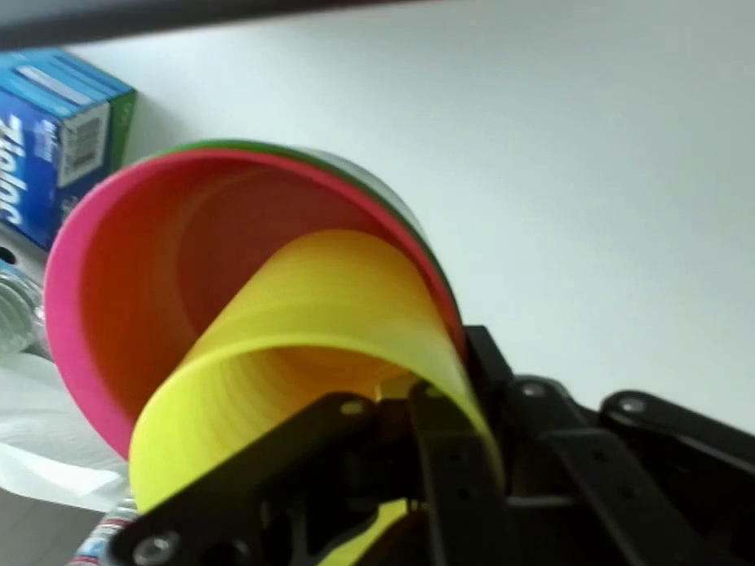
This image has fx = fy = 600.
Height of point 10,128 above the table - 2.9 in
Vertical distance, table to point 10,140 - 2.9 in
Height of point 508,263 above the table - 0.0 in
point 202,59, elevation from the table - 0.0 in
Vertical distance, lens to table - 13.9 in
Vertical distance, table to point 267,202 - 6.9 in
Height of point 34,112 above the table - 2.9 in
